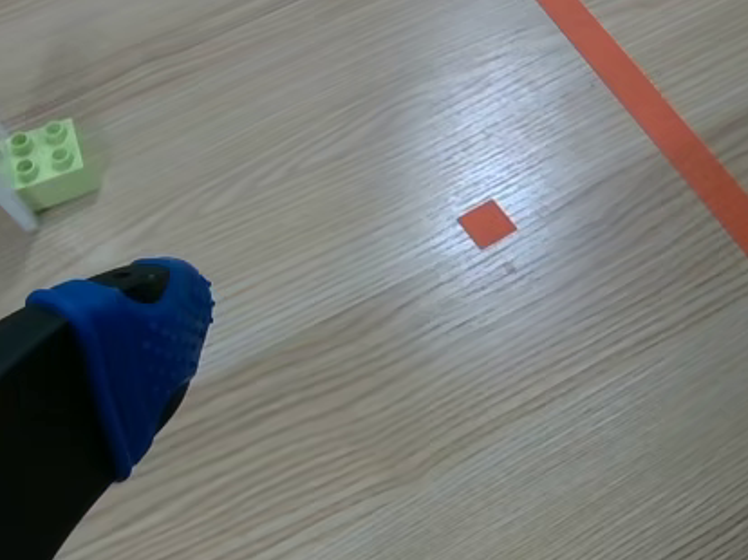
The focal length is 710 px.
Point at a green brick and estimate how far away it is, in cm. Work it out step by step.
Pixel: (42, 159)
Edges: (28, 130), (60, 201)
Span in the image = √((60 − 28)² + (201 − 130)²) = 78 px
Physical span ≈ 3.8 cm
Depth = focal length × physical span / span in the image = 710 × 3.8 / 78 = 34.6 cm
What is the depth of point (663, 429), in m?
0.285
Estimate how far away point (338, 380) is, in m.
0.301
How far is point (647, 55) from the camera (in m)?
0.358
